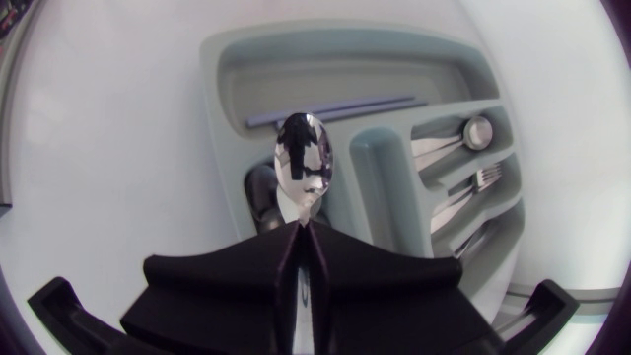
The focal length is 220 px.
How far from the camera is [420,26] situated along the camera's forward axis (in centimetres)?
25.8

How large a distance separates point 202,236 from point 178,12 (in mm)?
201

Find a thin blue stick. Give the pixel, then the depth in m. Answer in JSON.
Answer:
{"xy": [333, 106], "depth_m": 0.181}

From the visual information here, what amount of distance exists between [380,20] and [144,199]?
30.8 centimetres

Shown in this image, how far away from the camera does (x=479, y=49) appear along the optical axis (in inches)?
8.41

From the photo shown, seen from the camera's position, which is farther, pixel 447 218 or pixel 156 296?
pixel 447 218

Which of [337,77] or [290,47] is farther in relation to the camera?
[337,77]

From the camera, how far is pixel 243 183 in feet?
0.396

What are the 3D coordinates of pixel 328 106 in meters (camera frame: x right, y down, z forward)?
(0.018, -0.049, 0.180)

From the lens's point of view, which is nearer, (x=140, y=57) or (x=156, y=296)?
(x=156, y=296)

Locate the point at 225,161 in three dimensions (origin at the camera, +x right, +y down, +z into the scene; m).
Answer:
(-0.045, -0.003, 0.120)

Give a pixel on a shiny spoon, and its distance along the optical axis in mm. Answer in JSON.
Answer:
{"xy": [304, 163], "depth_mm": 91}

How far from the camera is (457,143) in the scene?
0.225 meters

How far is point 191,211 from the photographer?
138 mm

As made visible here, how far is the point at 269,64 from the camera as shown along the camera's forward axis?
0.164m

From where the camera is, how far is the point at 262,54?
5.97 inches

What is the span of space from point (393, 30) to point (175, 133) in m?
0.197

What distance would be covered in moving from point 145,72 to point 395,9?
318 millimetres

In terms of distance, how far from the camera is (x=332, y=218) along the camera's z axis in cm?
14.3
